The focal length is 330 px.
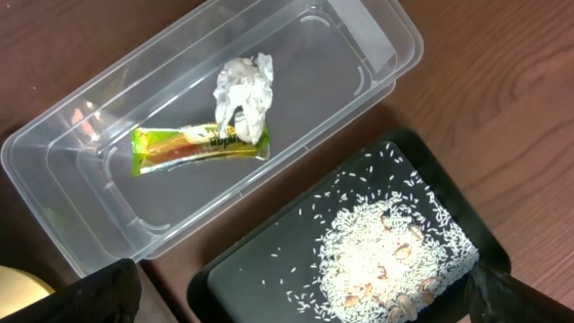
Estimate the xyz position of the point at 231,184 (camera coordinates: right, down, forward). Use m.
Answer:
(-0.057, 0.024, 0.346)

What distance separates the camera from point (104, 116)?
0.987ft

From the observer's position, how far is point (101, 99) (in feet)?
0.897

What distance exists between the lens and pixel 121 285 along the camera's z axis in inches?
3.46

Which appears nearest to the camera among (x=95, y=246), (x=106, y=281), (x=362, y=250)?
(x=106, y=281)

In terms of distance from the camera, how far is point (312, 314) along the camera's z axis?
34.2 centimetres

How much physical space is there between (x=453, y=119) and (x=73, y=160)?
1.273 ft

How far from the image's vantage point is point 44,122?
0.253 metres

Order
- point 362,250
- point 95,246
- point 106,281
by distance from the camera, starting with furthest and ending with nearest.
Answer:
point 362,250 > point 95,246 > point 106,281

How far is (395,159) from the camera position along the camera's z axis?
0.350 meters

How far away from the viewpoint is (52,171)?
27.9 cm

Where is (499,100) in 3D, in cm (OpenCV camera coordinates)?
(23.4, -6.7, 35.5)

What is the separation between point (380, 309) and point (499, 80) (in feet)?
0.920

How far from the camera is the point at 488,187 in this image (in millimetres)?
349

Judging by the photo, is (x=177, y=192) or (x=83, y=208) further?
(x=177, y=192)

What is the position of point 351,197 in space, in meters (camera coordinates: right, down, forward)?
(0.068, 0.038, 0.348)

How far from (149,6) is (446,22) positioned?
12.77 inches

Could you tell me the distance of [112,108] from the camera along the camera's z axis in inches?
11.78

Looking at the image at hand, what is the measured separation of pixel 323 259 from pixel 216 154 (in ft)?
0.505

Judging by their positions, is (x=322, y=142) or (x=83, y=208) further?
(x=322, y=142)

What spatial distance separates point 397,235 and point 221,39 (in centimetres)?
26.5

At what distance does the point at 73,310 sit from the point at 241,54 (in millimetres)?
320
